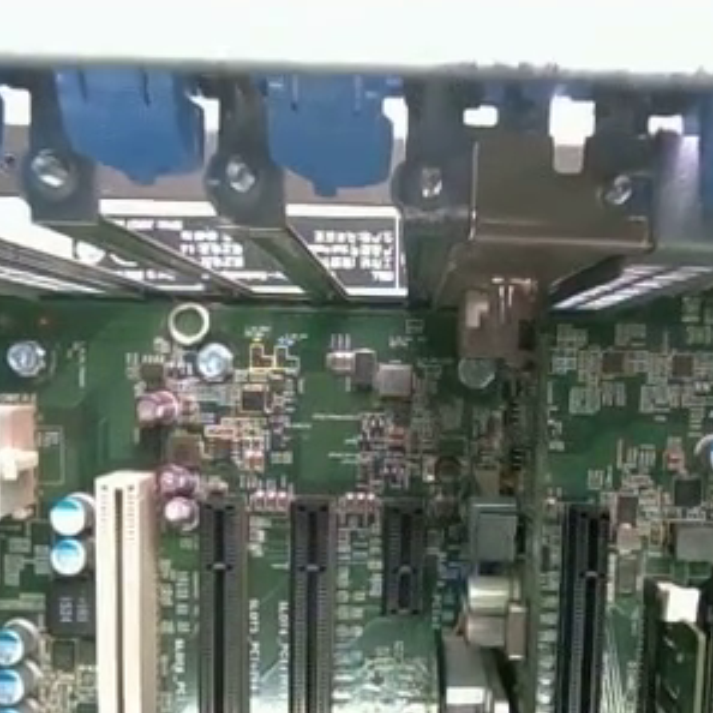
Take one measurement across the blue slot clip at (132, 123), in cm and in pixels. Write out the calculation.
Actual size ~ 1.3 cm
Edges: (63, 123), (202, 123)
Size in pixels = 202 - 63 = 139 px
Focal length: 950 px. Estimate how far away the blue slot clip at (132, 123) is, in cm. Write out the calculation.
Distance = focal length * actual size / size in pixels = 950 * 1.3 / 139 = 8.9 cm
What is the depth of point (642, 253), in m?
0.108
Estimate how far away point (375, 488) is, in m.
0.214
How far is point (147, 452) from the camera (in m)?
0.212
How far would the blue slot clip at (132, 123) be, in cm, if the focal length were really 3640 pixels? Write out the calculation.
Distance = focal length * actual size / size in pixels = 3640 * 1.3 / 139 = 34.0 cm
